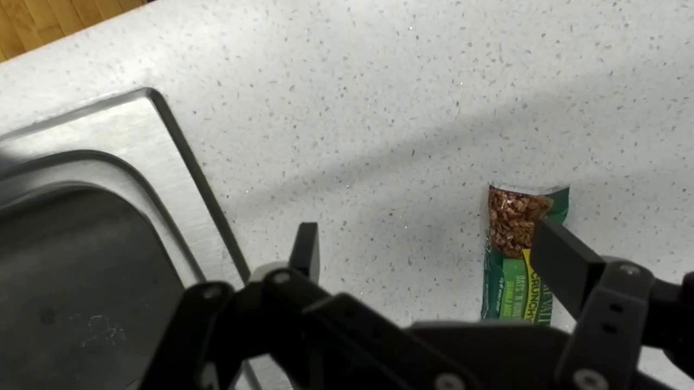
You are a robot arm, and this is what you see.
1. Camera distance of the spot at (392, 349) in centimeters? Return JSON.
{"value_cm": 7.8}
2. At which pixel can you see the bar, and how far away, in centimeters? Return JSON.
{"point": [506, 286], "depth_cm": 25.0}
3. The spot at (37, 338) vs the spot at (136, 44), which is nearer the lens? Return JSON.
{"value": "spot at (136, 44)"}
